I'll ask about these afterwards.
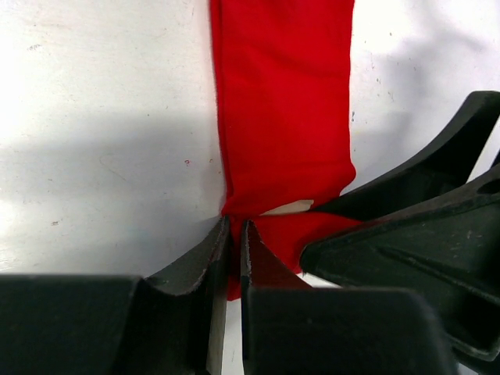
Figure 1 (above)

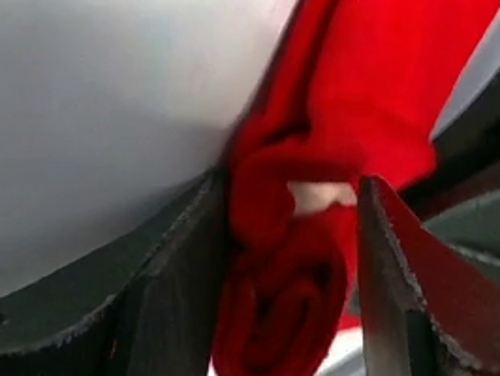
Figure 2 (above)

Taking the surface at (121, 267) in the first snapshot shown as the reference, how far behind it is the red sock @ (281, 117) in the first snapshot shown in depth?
Estimated 26mm.
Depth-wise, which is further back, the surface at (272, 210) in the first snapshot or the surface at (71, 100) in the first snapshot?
The surface at (272, 210) in the first snapshot is further away.
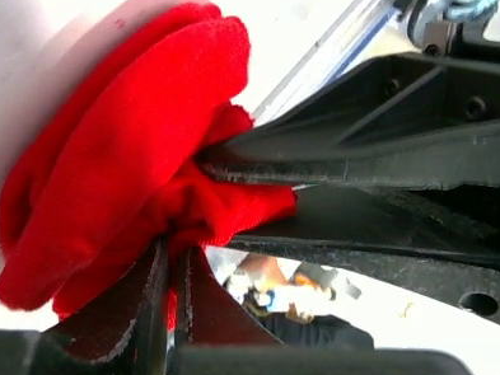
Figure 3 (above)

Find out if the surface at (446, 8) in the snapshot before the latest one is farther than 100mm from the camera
yep
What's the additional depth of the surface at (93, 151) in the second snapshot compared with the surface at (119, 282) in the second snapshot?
By about 27mm.
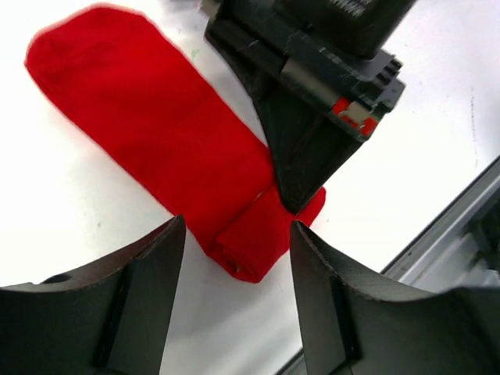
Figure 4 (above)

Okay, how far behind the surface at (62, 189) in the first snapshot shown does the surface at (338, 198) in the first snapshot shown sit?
The surface at (338, 198) in the first snapshot shown is farther by 67mm.
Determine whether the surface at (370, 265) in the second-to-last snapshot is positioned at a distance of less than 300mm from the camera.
yep
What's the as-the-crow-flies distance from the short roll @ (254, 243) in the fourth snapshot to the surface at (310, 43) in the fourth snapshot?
Around 116mm, point to point.
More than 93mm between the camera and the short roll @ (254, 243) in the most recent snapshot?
yep
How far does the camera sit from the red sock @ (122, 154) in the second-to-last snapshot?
Maybe 95mm.
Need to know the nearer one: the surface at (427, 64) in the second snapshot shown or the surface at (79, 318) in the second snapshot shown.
The surface at (79, 318) in the second snapshot shown is nearer the lens.
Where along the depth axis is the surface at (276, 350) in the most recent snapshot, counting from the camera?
Roughly 203mm from the viewpoint.
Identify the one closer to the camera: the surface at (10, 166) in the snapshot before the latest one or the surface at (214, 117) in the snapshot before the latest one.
The surface at (10, 166) in the snapshot before the latest one is closest.
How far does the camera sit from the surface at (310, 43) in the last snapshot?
126mm from the camera.
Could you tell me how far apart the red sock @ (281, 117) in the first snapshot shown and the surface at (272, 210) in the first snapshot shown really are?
Looks like 48mm.
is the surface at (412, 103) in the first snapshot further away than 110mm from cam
yep
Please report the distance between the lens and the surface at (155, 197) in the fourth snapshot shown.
187mm from the camera.
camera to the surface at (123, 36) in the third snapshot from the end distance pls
Close to 108mm.
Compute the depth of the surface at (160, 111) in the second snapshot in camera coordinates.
About 125mm from the camera.
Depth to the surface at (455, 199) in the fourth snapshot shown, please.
About 312mm from the camera.
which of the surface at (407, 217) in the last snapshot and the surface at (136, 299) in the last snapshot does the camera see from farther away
The surface at (407, 217) in the last snapshot is deeper.
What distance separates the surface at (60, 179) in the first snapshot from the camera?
Somewhere near 111mm.
